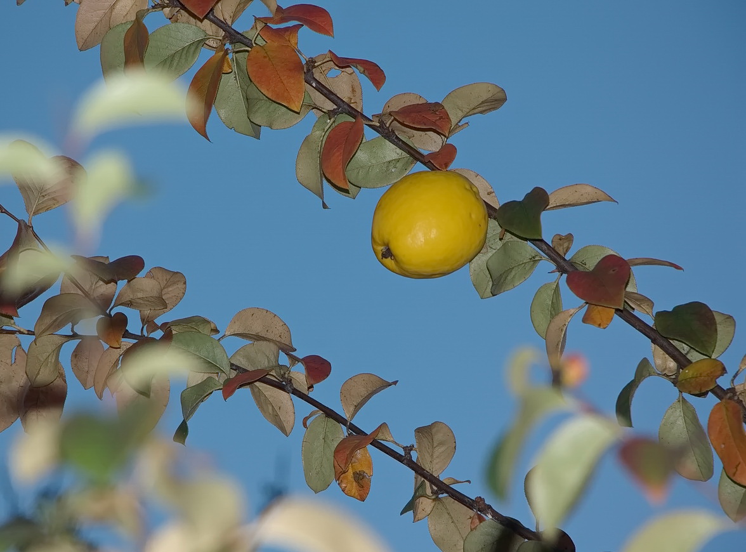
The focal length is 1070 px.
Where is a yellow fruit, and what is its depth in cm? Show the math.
Location: (429, 224)
Endpoints: (375, 253), (479, 198)
Span in pixels = sqrt((479 - 375)^2 + (253 - 198)^2) = 118 px
True span ≈ 7.5 cm
Depth = focal length * true span / span in pixels = 1070 * 7.5 / 118 = 68.0 cm
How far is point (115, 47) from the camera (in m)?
0.724
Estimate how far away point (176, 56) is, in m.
0.709
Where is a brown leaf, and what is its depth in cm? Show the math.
Location: (205, 91)
Endpoints: (194, 129), (217, 50)
Span in pixels = sqrt((217 - 194)^2 + (129 - 50)^2) = 82 px
True span ≈ 5.2 cm
Depth = focal length * true span / span in pixels = 1070 * 5.2 / 82 = 67.9 cm
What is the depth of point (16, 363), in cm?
77.4
